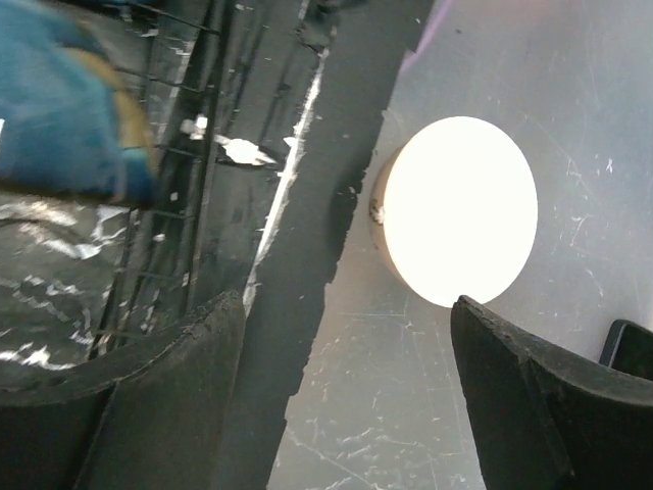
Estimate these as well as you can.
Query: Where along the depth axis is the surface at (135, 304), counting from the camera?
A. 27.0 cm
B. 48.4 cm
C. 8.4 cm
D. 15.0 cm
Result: A
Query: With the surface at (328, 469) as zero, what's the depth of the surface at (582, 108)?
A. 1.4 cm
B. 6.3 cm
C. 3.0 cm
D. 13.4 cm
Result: B
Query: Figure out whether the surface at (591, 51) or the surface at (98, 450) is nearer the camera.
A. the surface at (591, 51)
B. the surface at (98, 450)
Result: B
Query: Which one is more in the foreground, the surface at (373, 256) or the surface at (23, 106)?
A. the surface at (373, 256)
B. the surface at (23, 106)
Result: B
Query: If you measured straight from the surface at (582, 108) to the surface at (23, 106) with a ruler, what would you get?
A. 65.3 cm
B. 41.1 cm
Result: B
